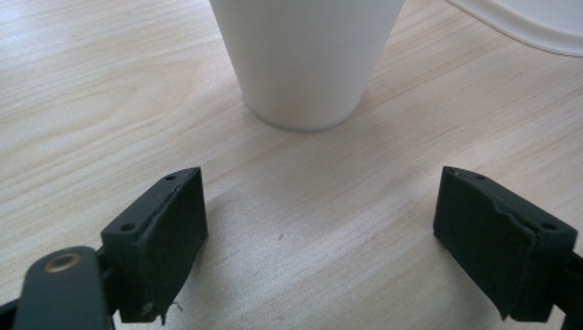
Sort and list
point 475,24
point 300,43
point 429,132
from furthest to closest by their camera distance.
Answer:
point 475,24
point 429,132
point 300,43

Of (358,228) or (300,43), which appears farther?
(358,228)

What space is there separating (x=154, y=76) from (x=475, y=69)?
0.157 m

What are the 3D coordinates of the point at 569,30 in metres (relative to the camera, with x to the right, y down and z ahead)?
(0.136, -0.066, 0.146)

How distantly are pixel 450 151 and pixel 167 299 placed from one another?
0.116 m

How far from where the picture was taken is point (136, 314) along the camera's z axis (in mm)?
62

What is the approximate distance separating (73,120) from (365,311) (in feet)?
0.463

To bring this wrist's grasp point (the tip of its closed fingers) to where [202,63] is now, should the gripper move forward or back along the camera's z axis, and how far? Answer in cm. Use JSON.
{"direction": "forward", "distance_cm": 3.4}

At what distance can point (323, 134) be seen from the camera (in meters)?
0.128

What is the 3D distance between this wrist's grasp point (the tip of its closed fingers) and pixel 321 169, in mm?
9

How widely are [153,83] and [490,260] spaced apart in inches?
5.77

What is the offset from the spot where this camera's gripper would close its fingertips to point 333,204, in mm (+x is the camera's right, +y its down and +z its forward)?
(6, 7, -1)

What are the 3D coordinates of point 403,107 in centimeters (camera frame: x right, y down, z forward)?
(5.1, -2.6, 13.5)

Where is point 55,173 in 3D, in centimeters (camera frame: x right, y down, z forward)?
(-9.4, 0.3, 11.8)

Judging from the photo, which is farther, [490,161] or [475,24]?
[475,24]

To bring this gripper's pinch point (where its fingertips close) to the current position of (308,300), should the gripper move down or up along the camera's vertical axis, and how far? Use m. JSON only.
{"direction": "down", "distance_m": 0.036}

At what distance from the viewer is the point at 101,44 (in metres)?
0.153

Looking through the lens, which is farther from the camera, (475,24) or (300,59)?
(475,24)

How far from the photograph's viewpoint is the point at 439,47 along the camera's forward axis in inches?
6.07

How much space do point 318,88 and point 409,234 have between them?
61 mm

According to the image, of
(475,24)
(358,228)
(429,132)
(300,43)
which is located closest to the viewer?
(300,43)

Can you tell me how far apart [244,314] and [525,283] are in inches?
2.97

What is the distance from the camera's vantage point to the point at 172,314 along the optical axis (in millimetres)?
95

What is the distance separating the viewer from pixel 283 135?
0.127 meters

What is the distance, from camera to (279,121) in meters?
0.123

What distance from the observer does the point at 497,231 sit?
6.9 centimetres

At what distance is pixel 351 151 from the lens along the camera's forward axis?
124 mm
